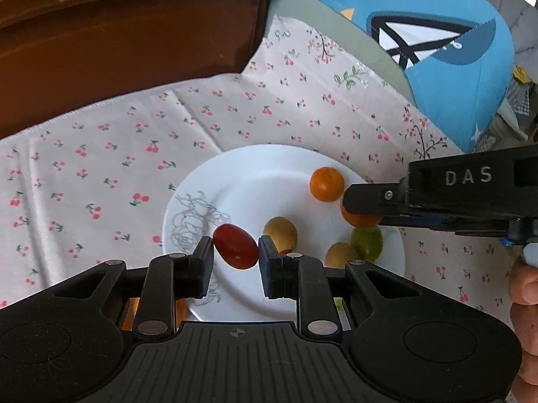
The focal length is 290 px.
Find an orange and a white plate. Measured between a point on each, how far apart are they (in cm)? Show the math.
Orange: at (327, 184), depth ≈ 25.3 cm
White plate: at (247, 186), depth ≈ 27.1 cm
Offset across the image ≈ 7.1 cm
Depth offset = 27.1 − 25.3 = 1.8 cm
Distance = √(offset across the image² + depth offset²) = √(7.1² + 1.8²) = 7.3 cm
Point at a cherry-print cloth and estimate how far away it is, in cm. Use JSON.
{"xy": [74, 193], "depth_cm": 24.1}
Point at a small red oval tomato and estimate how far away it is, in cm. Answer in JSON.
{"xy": [234, 244], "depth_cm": 14.5}
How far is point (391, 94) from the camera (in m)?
0.268
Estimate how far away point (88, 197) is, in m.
0.241
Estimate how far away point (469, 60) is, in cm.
18.7
